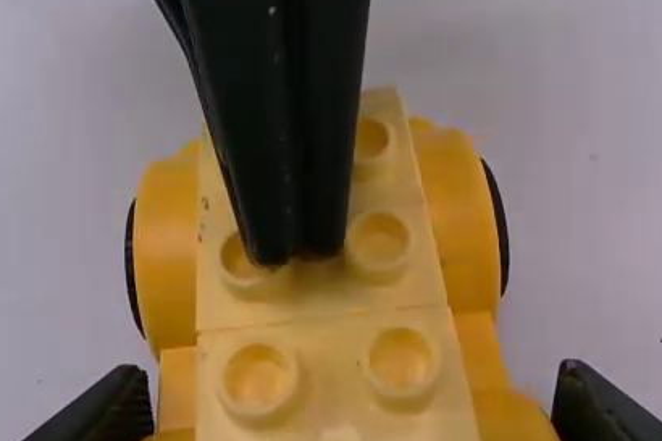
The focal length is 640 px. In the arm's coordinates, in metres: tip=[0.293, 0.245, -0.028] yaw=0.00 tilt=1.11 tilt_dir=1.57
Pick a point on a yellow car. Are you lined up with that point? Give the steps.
Yellow car: at (336, 422)
Going straight down, the gripper lands at: (350, 401)
Offset right in the image ≈ -0.001 m
Offset up in the image ≈ -0.008 m
Image right, in the arm's axes = (cos(yaw), sin(yaw)) = (cos(0.00), sin(0.00)) = (1.000, 0.000)
Image up, in the arm's axes = (-sin(yaw), cos(yaw)) = (0.000, 1.000)
Move = offset right × image right + offset up × image up = -0.001 × (1.000, 0.000) + (-0.008) × (0.000, 1.000) = (-0.001, -0.008) m
New position = tip + move = (0.293, 0.245) + (-0.001, -0.008) = (0.292, 0.237) m
Length of the move = √((-0.001)² + (-0.008)²) = 0.008 m
Lined up (within 0.02 m)? 0.008 < 0.02, so yes
